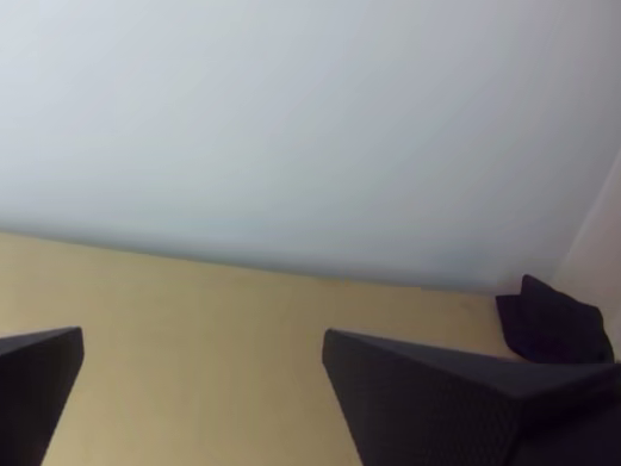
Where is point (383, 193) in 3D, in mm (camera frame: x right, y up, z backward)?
(135, 71, -747)

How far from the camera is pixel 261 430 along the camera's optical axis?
0.372 m

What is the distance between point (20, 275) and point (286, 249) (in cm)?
45.8

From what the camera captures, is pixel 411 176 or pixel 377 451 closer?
pixel 377 451

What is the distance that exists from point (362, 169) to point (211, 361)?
0.425 metres

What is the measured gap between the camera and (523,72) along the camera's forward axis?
2.310 feet

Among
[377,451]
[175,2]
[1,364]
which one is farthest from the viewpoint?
[175,2]

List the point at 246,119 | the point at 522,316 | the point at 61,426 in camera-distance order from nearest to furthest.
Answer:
1. the point at 61,426
2. the point at 246,119
3. the point at 522,316

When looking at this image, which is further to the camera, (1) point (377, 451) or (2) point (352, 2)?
(2) point (352, 2)

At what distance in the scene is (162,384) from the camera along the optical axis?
0.369m

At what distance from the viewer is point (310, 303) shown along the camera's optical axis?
1.913 feet

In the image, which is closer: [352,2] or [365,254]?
[352,2]

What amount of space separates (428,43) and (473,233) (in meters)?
0.441

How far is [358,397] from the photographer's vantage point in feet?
0.312

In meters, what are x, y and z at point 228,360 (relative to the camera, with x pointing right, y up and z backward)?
(-0.087, -0.142, -0.435)

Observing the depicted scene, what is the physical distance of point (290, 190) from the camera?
2.236 ft

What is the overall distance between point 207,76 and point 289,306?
1.121 ft

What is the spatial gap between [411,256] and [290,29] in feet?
1.709

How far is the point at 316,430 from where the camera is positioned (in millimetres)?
399

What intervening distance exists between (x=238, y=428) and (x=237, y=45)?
1.585 feet

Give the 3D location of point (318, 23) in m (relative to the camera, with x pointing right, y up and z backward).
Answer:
(0.027, 0.302, -0.547)

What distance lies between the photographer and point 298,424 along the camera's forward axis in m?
0.397

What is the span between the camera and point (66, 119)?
0.499m
